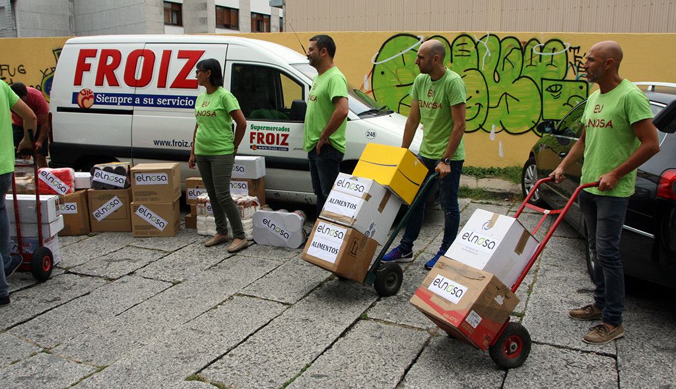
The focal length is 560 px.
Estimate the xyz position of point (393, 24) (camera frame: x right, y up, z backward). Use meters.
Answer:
(1.26, 3.83, -12.64)

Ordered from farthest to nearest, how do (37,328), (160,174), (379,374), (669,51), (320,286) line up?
(669,51)
(160,174)
(320,286)
(37,328)
(379,374)

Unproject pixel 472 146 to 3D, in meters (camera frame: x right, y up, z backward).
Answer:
(2.27, 0.80, -9.45)

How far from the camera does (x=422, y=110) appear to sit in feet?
15.7

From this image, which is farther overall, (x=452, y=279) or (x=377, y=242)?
(x=377, y=242)

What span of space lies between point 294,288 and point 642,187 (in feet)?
8.85

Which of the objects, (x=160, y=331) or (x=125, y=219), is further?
(x=125, y=219)

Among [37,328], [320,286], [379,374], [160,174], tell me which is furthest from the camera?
[160,174]

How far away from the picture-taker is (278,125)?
6.28 meters

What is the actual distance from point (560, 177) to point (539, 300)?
1148 millimetres

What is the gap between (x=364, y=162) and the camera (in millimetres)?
4430

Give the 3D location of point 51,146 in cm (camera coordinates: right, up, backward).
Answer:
(-360, 61, -704)

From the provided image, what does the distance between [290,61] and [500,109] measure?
4.35m

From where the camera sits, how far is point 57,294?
4.50 m

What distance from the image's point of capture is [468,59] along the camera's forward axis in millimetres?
9297

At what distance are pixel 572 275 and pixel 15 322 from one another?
175 inches

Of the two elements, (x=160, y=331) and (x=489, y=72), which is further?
(x=489, y=72)

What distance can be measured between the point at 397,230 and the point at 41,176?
406 cm

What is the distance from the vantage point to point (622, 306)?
362 cm

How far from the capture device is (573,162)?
13.0 feet

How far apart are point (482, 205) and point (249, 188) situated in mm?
3190

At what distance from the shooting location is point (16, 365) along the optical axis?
3422mm

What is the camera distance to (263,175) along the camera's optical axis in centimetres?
628
